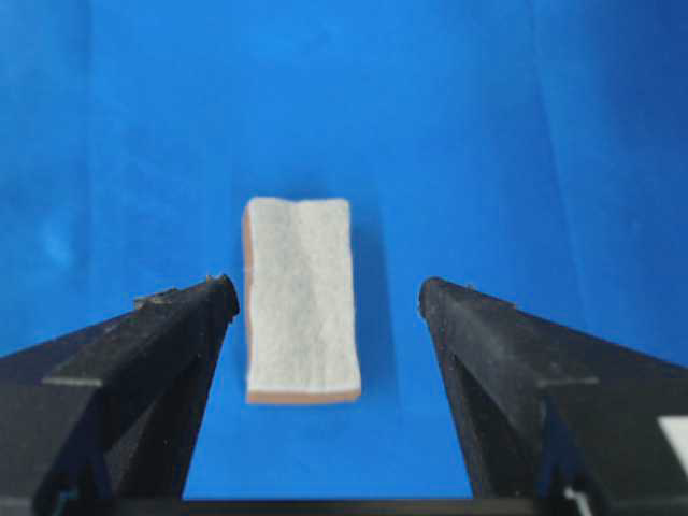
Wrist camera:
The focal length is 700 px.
Could you estimate how far the sponge at (297, 242) is from the camera? Say it as you would aloud. three hundred seventy-eight millimetres
wondering how long the sponge at (297, 242) is
Say it as you would aloud. one hundred ten millimetres
The sponge at (297, 242): how wide? Say it as you would aloud. fifty-six millimetres
